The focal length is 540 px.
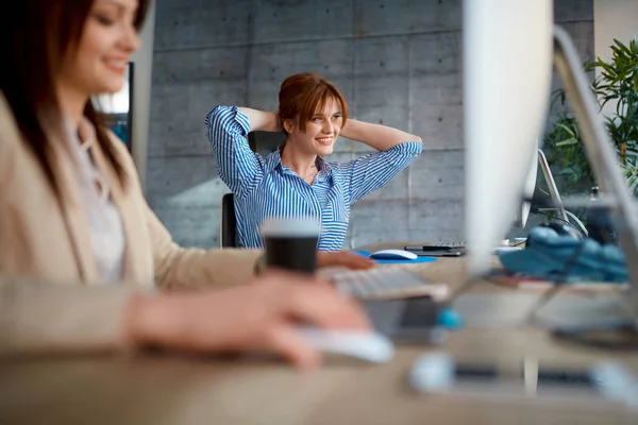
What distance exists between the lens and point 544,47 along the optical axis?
1.89ft

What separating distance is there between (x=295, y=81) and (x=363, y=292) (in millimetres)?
1841

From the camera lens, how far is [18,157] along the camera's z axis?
0.66m

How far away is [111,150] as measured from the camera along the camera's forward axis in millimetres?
1016

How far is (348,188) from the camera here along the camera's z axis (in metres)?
2.54

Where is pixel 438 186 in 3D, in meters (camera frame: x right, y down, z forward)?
(1.06, -0.23, 4.84)

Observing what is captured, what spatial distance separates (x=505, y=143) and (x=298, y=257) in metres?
0.33

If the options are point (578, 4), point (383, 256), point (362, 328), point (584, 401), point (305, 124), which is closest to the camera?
point (584, 401)

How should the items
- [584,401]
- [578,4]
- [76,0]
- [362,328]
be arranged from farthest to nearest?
[578,4] > [76,0] > [362,328] > [584,401]

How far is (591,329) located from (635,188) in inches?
152

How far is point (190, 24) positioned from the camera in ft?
18.0

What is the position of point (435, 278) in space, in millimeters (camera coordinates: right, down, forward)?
(223, 127, 1043)

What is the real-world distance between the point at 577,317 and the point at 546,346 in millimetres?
148

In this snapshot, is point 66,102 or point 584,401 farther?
point 66,102

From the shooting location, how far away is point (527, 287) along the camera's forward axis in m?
0.85

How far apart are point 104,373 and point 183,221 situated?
5091 mm

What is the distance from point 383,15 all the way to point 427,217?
6.23 ft

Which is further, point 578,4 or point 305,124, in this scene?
point 578,4

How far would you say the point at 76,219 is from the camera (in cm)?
74

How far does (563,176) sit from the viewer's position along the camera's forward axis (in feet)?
15.1

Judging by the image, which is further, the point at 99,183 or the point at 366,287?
the point at 99,183

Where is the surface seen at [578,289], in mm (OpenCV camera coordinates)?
(394, 117, 826)

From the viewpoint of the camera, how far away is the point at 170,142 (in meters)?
5.48
